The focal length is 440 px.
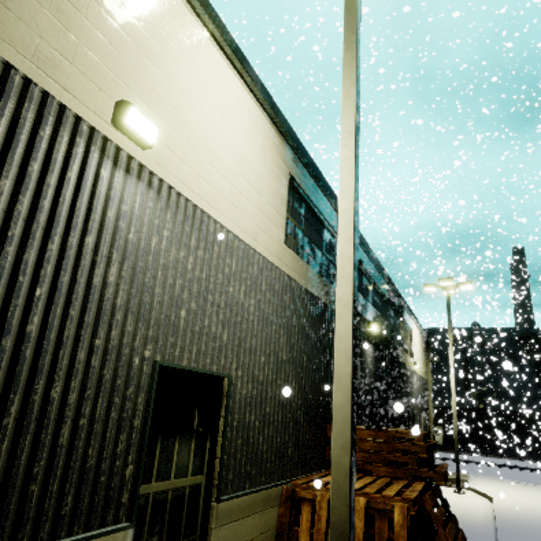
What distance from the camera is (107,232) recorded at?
4167 millimetres

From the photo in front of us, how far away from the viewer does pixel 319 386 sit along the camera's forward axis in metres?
9.15

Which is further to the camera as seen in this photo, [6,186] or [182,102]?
[182,102]

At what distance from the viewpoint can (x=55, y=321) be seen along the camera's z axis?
3614mm

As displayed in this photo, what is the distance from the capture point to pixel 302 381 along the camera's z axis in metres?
8.29

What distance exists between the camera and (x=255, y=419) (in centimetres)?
655

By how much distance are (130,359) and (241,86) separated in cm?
459

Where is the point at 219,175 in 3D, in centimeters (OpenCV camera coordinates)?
(-70, -132, 607)

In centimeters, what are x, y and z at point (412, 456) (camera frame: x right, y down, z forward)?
(274, 356, 841)

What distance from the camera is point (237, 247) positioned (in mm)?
6391

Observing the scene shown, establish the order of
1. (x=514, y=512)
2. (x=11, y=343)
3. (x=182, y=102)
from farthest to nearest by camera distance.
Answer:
(x=514, y=512), (x=182, y=102), (x=11, y=343)

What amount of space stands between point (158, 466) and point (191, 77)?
4649 mm

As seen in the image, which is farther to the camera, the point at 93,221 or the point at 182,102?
the point at 182,102

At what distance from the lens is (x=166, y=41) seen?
5161 mm

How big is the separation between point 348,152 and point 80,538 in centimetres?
443

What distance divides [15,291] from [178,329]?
6.51 ft

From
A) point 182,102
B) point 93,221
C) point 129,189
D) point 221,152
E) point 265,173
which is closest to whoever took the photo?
point 93,221

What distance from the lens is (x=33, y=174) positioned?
3511mm

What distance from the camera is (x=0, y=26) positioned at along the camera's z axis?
10.9 ft

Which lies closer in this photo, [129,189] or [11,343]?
[11,343]

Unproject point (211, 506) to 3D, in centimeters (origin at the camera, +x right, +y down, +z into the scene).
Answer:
(-72, 290, 549)

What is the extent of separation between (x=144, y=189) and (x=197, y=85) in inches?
75.5

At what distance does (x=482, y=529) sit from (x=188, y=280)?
534 inches
